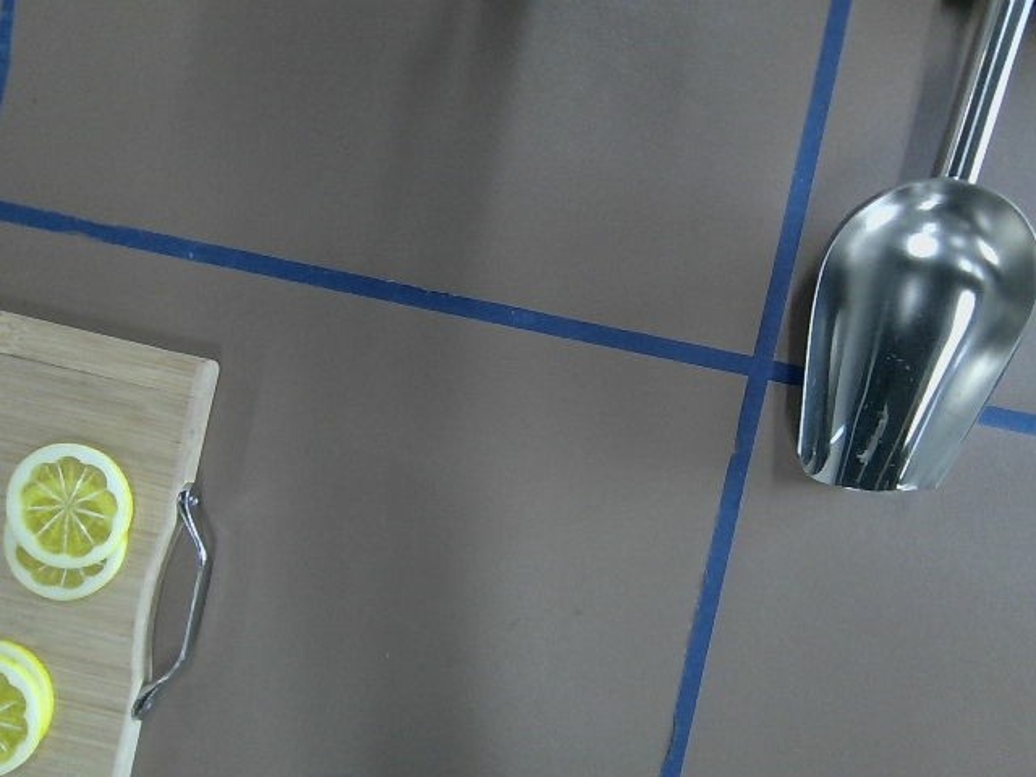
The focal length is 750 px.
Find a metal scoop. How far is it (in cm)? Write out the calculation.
Location: (926, 287)
Opposite edges: (847, 486), (1003, 95)
Apparent size = √((1003 - 847)² + (486 - 95)²) = 421 px
Physical size ≈ 20.3 cm
Distance = focal length × physical size / apparent size = 750 × 20.3 / 421 = 36.2 cm
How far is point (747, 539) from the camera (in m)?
0.375
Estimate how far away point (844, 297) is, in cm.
34.3
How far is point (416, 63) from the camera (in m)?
0.368
